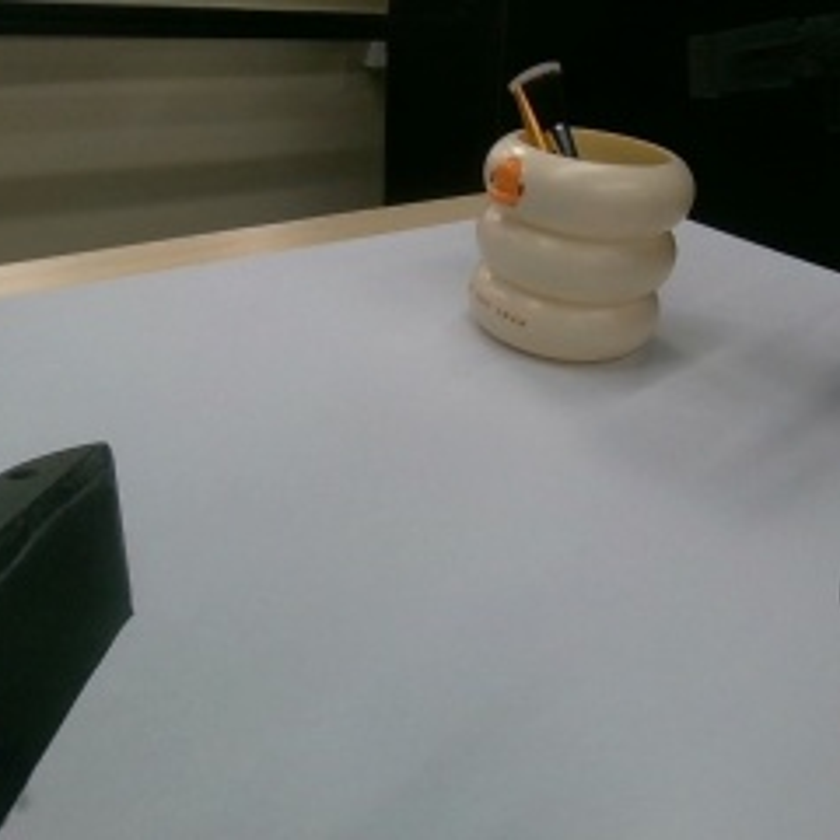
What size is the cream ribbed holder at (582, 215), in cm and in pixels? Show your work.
Actual size: about 9.7 cm
Edges: (476, 232), (674, 256)
Apparent size = sqrt((674 - 476)^2 + (256 - 232)^2) = 199 px
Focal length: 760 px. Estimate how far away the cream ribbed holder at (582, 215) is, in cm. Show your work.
Distance = focal length * actual size / apparent size = 760 * 9.7 / 199 = 37.0 cm
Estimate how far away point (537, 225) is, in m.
0.35
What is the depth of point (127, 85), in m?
1.45
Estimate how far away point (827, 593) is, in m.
0.26
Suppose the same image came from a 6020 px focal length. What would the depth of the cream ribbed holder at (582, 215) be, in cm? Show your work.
Distance = focal length * actual size / apparent size = 6020 * 9.7 / 199 = 293.4 cm
